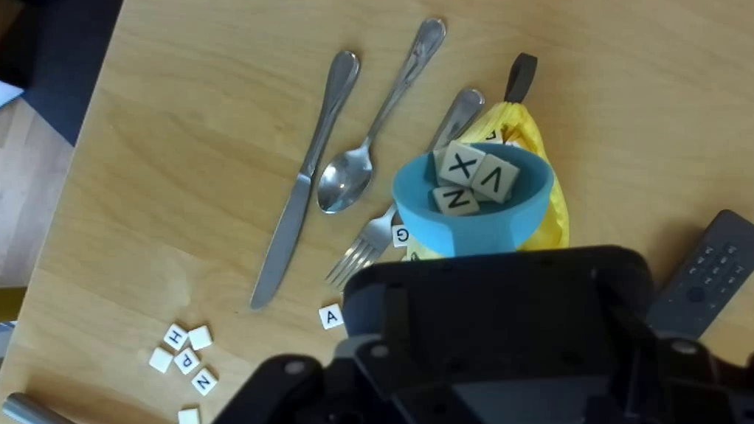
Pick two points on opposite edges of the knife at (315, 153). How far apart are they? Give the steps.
Actual size ≈ 24.5 cm
Edge pixels: (263, 307), (350, 52)
Size in pixels = √((350 − 263)² + (307 − 52)²) = 269 px
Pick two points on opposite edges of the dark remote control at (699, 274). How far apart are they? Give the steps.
Actual size ≈ 4.4 cm
Edge pixels: (683, 262), (730, 297)
Size in pixels = √((730 − 683)² + (297 − 262)²) = 59 px
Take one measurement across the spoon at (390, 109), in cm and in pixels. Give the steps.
Actual size ≈ 19.3 cm
Edge pixels: (323, 211), (445, 28)
Size in pixels = √((445 − 323)² + (211 − 28)²) = 220 px
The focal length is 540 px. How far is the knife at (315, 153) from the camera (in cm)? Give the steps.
Distance from the camera = focal length × actual size / size in pixels = 540 × 24.5 / 269 = 49.2 cm
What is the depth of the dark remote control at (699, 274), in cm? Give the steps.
Distance from the camera = focal length × actual size / size in pixels = 540 × 4.4 / 59 = 40.3 cm
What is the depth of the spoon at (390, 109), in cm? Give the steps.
Distance from the camera = focal length × actual size / size in pixels = 540 × 19.3 / 220 = 47.4 cm
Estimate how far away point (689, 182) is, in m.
0.442
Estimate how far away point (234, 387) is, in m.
0.508
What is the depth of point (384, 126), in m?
0.486
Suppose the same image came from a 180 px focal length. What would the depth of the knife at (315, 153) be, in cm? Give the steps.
Distance from the camera = focal length × actual size / size in pixels = 180 × 24.5 / 269 = 16.4 cm
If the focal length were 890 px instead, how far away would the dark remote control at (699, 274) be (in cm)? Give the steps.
Distance from the camera = focal length × actual size / size in pixels = 890 × 4.4 / 59 = 66.4 cm
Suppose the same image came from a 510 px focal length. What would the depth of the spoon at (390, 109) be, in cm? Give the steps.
Distance from the camera = focal length × actual size / size in pixels = 510 × 19.3 / 220 = 44.7 cm
